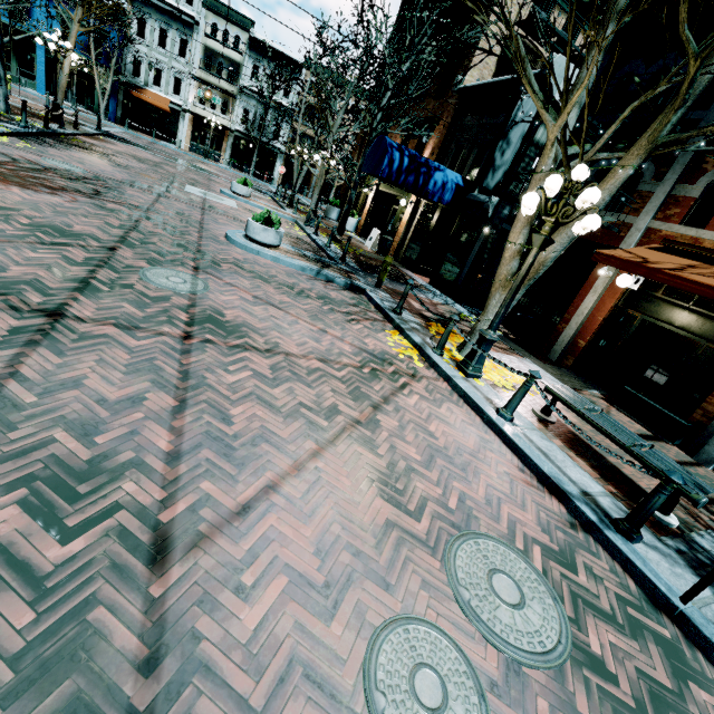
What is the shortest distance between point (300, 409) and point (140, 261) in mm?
4309

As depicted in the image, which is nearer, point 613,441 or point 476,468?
point 476,468

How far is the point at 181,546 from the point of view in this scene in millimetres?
2236

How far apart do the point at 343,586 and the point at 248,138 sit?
42.6 meters

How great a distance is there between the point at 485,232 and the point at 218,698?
1369cm

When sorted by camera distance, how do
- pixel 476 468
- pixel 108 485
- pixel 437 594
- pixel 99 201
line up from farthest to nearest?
1. pixel 99 201
2. pixel 476 468
3. pixel 437 594
4. pixel 108 485

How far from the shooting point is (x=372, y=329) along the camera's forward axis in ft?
24.3

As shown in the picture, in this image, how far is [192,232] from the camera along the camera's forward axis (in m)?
8.98

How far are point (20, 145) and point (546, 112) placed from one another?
14.0 meters

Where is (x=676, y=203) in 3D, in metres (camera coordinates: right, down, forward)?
(7.81, -3.75, 8.72)

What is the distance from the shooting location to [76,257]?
532cm

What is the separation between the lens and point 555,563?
130 inches

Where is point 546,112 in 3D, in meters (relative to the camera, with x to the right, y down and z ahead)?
(3.10, -4.01, 5.85)

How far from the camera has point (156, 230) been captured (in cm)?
802

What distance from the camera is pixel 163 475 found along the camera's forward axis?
2.63 meters

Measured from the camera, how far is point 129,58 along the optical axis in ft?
101

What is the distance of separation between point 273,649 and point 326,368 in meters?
3.46

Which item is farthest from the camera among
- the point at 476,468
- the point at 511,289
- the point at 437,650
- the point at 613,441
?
the point at 511,289

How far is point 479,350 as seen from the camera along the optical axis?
6.16 meters

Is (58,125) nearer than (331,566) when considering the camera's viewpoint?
No

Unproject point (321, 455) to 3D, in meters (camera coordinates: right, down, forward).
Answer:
(-0.34, 0.95, 3.45)

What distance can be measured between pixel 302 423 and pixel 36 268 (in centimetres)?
408

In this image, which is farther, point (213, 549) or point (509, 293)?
point (509, 293)
